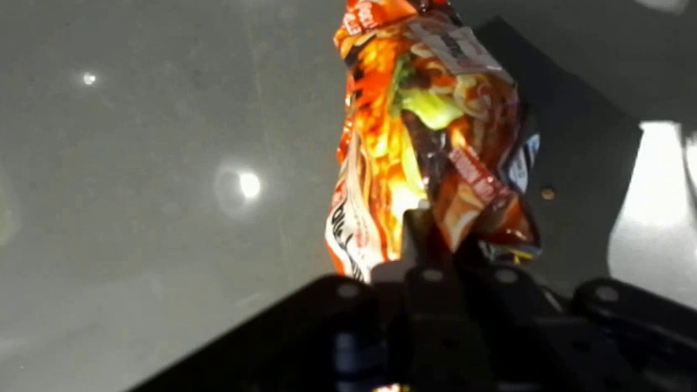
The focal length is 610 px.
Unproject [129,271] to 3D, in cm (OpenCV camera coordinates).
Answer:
(-18.1, 6.3, 49.9)

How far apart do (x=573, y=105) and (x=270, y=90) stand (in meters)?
0.179

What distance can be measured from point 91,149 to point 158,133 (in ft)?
0.286

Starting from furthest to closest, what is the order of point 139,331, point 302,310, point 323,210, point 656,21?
point 139,331 > point 323,210 > point 656,21 > point 302,310

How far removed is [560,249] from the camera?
0.297m

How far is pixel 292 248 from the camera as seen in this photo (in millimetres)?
393

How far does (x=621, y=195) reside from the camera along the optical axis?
277mm

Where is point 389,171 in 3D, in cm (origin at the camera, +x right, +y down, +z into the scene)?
(1.1, -0.7, 16.2)

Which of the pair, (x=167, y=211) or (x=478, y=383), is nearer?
(x=478, y=383)

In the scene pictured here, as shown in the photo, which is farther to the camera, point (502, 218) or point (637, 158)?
point (637, 158)

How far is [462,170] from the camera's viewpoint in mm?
150

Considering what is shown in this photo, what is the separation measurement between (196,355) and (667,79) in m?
0.235

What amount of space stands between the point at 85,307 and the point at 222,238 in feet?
0.677

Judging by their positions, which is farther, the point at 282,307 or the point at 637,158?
the point at 637,158

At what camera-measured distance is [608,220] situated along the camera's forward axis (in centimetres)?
28.2

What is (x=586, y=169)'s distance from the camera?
282 mm

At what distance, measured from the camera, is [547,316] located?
0.110 metres

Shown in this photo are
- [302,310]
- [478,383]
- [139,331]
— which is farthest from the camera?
[139,331]

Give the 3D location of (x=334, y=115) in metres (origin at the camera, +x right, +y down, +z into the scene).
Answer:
(-0.008, -0.047, 0.352)

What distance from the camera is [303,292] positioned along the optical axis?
120 millimetres

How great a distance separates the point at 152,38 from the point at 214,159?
0.098 meters

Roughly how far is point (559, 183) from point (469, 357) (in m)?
0.214

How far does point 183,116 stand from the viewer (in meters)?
0.422
